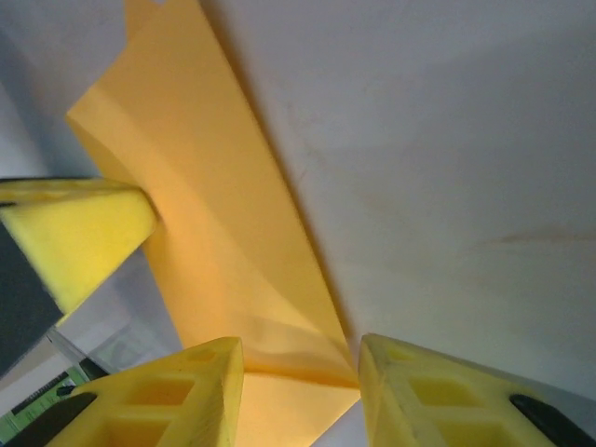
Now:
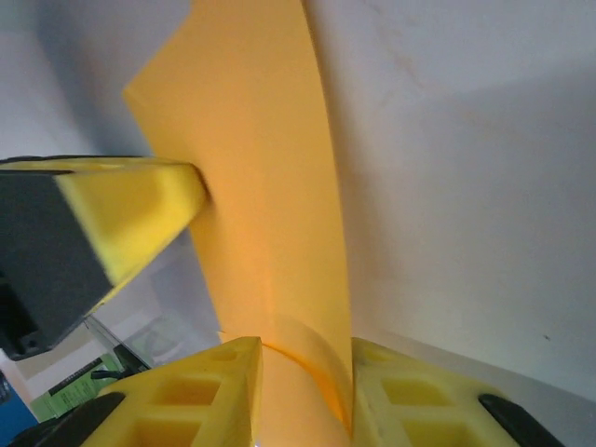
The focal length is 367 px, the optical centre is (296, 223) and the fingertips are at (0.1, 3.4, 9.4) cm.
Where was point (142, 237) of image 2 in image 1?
[91, 262]
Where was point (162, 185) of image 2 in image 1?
[110, 211]
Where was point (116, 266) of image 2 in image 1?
[66, 294]
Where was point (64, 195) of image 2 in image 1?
[8, 229]
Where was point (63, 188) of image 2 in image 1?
[7, 222]
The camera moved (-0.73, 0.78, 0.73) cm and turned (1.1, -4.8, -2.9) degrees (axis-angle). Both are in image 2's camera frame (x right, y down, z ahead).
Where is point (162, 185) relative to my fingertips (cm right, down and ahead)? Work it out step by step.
Match in image 1: (110, 211)
Lens distortion: small
With the camera's turn undone = (110, 211) rotated by (-1.1, 4.8, 2.9) degrees = (148, 210)
Parallax in y = 210 - 185 = 25 px
Pixels from centre = 210 - 223 = -13 px
Depth = (focal length * move down - pixels from centre * move ahead) / parallax = (367 * 0.78 - (-13) * 0.73) / 25 = (286.26 - (-9.49)) / 25 = 295.75 / 25 = 11.8 cm
Right of the camera = (x - centre x) * depth / focal length = (162 - 296) * 11.8 / 367 = -4.3 cm
Down from the camera = (y - centre y) * depth / focal length = (185 - 223) * 11.8 / 367 = -1.2 cm
From the fingertips = (right, down, depth) - fingertips = (-4.3, -1.2, 11.8) - (0.1, 3.4, 9.4) = (-4.4, -4.6, 2.4) cm
Is that point where the fingertips would close? no
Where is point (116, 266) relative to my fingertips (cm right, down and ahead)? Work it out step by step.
Match in image 1: (66, 294)
Lens distortion: small
With the camera's turn undone = (66, 294) rotated by (-1.1, 4.8, 2.9) degrees = (103, 287)
Parallax in y = 287 - 266 = 21 px
Pixels from centre = 287 - 223 = 64 px
Depth = (focal length * move down - pixels from centre * move ahead) / parallax = (367 * 0.78 - 64 * 0.73) / 21 = (286.26 - 46.72) / 21 = 239.54 / 21 = 11.4 cm
Right of the camera = (x - centre x) * depth / focal length = (116 - 296) * 11.4 / 367 = -5.6 cm
Down from the camera = (y - centre y) * depth / focal length = (266 - 223) * 11.4 / 367 = 1.3 cm
From the fingertips = (right, down, depth) - fingertips = (-5.6, 1.3, 11.4) - (0.1, 3.4, 9.4) = (-5.7, -2.1, 2.0) cm
Is that point where the fingertips would close? no
